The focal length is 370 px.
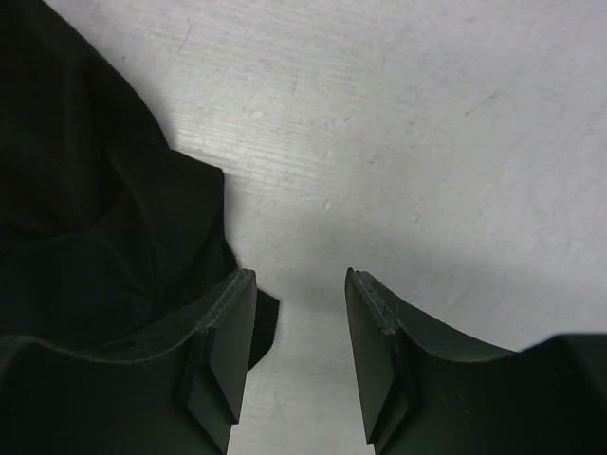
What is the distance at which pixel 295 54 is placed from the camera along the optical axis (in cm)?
21.6

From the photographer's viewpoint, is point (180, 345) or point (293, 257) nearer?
point (180, 345)

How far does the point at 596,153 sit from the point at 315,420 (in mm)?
235

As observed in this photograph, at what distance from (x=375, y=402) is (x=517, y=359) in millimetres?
66

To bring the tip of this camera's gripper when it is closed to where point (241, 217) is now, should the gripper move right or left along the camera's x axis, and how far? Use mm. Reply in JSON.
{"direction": "left", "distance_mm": 32}

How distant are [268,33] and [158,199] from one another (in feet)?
0.38

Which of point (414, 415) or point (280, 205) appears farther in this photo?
point (280, 205)

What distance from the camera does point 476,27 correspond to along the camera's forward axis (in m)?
0.22

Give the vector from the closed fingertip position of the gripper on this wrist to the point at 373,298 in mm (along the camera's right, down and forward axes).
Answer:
(23, 2, -43)

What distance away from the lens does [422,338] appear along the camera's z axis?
76mm

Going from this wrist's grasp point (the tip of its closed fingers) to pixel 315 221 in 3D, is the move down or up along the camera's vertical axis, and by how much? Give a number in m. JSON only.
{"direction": "up", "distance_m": 0.022}

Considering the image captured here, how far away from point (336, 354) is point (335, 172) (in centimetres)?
11.0

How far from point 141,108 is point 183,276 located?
92mm

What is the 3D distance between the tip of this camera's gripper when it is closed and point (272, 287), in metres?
0.08

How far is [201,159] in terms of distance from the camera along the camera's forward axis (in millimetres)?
218

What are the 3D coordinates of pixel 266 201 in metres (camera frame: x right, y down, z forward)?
(-0.020, -0.015, 0.220)

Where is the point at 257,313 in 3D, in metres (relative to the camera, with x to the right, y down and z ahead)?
(-0.026, 0.051, 0.220)

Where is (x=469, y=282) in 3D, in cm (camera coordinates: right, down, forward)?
(10.1, 3.4, 22.5)

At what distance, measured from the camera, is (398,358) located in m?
0.07

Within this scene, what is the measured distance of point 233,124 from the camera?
0.22 metres

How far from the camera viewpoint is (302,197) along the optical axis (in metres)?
0.22

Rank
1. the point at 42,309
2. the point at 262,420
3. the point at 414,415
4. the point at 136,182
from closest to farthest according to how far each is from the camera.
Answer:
1. the point at 414,415
2. the point at 136,182
3. the point at 42,309
4. the point at 262,420

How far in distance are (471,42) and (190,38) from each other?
164mm

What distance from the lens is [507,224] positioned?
0.733 ft

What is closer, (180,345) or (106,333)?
(180,345)

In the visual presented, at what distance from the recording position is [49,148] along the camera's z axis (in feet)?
0.58

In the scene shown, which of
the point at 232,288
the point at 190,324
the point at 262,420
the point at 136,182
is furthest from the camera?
the point at 262,420
